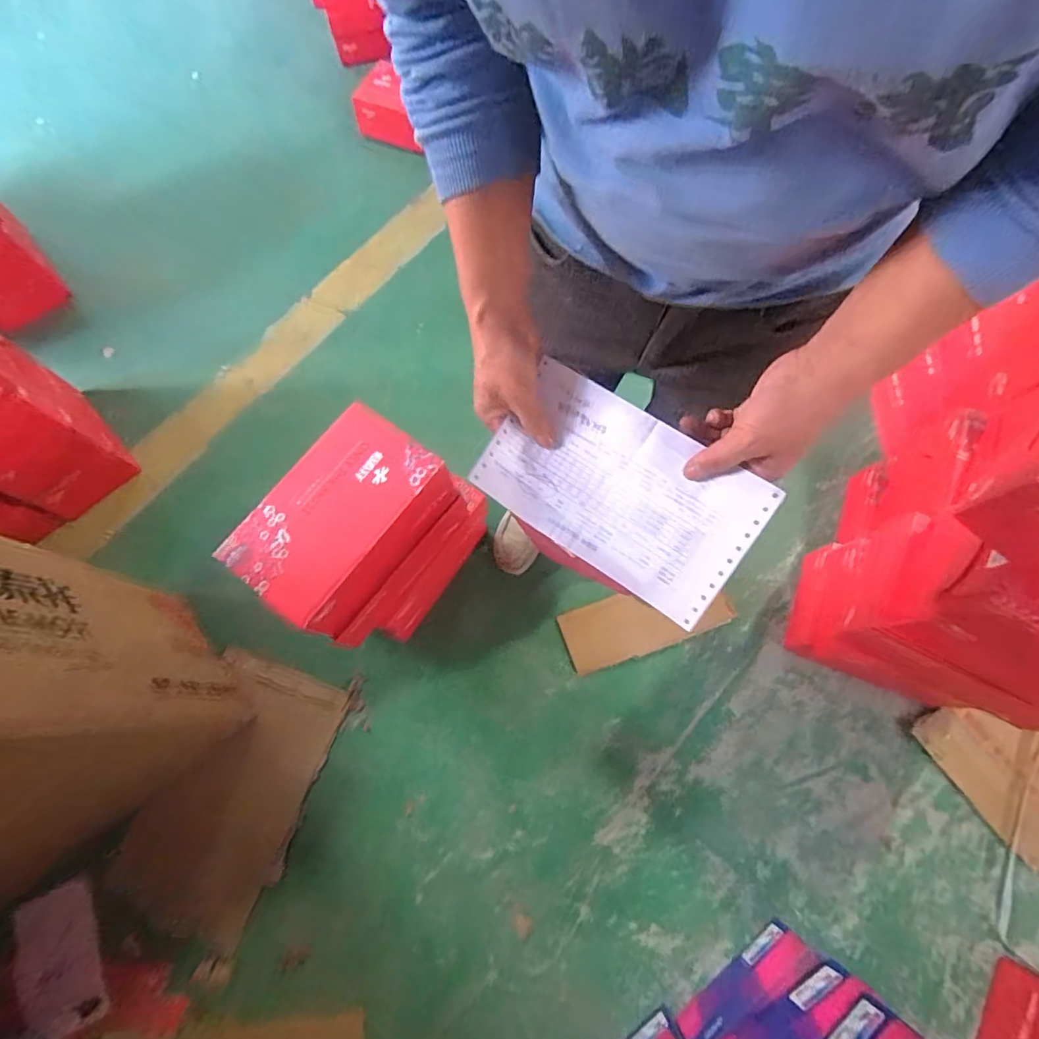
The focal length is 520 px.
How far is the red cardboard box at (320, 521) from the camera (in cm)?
83.5
